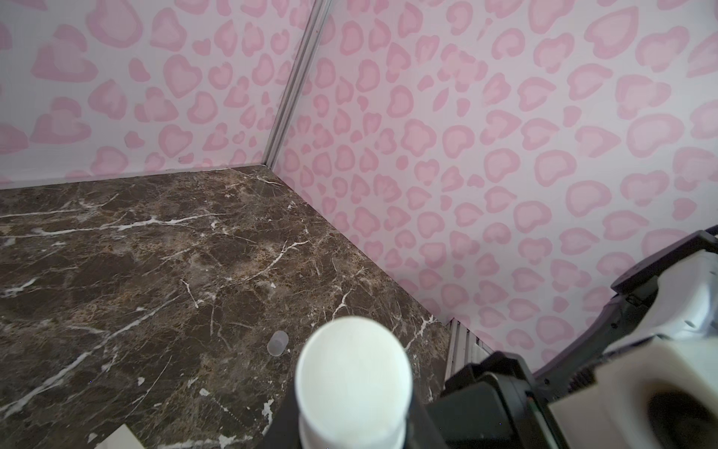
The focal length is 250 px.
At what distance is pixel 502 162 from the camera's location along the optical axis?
0.569 metres

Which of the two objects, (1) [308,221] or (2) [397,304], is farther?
(1) [308,221]

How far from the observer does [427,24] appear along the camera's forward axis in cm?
57.2

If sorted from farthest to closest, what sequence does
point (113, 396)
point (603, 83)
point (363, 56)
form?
1. point (363, 56)
2. point (603, 83)
3. point (113, 396)

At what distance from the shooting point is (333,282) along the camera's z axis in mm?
557

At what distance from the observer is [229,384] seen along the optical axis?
0.078 metres

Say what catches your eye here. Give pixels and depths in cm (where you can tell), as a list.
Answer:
- small clear cap (278, 343)
- white glue stick (352, 373): 5.2 cm

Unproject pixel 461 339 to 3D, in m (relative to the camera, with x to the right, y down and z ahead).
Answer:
(0.283, 0.275, 0.636)

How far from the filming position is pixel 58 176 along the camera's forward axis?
1.403ft

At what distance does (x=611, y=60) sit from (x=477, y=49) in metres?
0.231

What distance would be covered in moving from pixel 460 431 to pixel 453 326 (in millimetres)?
636

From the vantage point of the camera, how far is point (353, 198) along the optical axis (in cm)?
75.3

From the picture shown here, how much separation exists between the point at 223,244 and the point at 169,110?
0.286 metres

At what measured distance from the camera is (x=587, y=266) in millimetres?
542

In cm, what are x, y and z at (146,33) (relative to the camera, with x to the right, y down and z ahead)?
(-33.7, -29.6, 41.6)

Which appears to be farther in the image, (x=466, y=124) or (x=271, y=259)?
(x=466, y=124)

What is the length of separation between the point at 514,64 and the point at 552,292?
1.577 ft

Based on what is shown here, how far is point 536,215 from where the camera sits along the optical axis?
0.563 m
